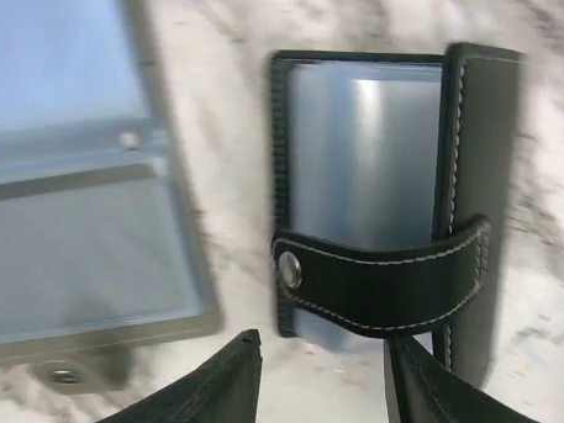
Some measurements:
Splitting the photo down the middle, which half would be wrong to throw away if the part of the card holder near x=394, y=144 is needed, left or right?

right

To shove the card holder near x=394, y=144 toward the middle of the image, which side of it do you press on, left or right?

right

